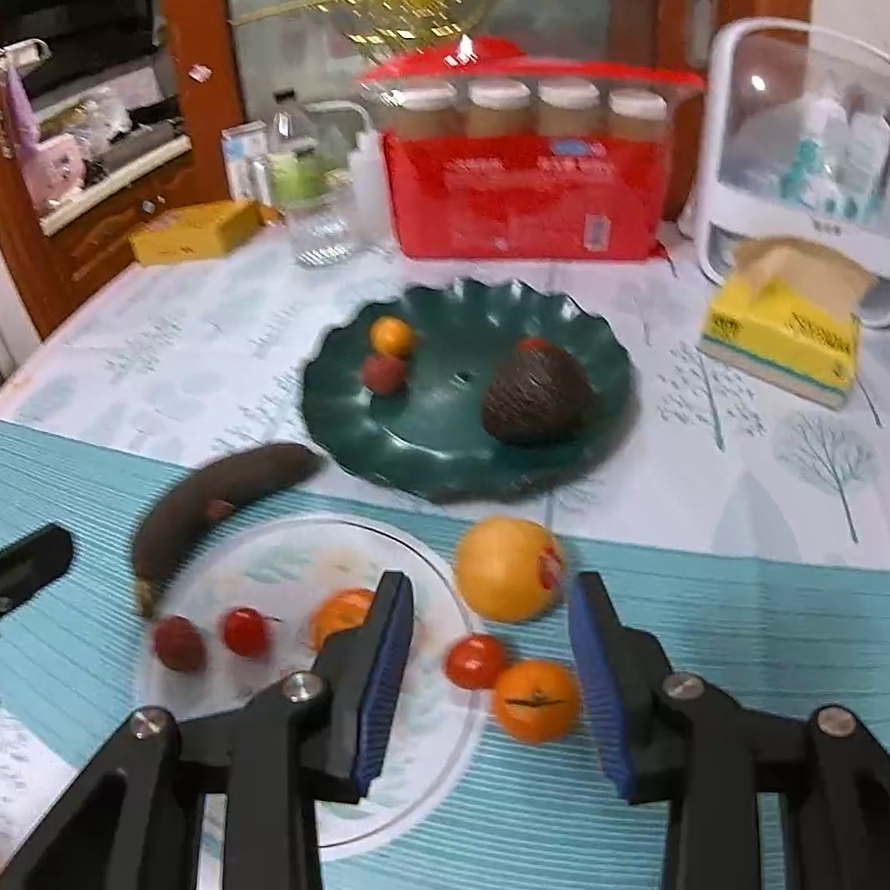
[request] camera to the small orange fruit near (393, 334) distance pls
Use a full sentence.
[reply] Measured from the camera, the small orange fruit near (393, 334) is 40.1 centimetres away.
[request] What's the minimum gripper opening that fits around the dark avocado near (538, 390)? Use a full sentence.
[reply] For the dark avocado near (538, 390), the width is 6.6 centimetres.
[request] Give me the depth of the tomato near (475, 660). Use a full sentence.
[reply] The estimated depth of the tomato near (475, 660) from the camera is 22.9 centimetres.
